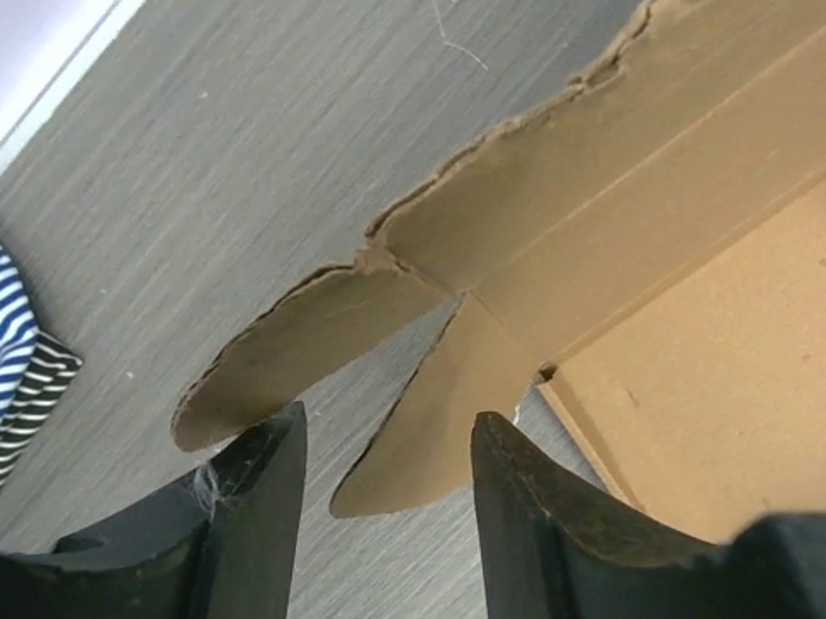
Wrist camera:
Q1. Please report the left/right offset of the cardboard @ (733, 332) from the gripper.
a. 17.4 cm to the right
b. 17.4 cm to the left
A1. a

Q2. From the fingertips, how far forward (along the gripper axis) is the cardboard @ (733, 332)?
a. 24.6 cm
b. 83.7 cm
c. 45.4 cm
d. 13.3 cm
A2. d

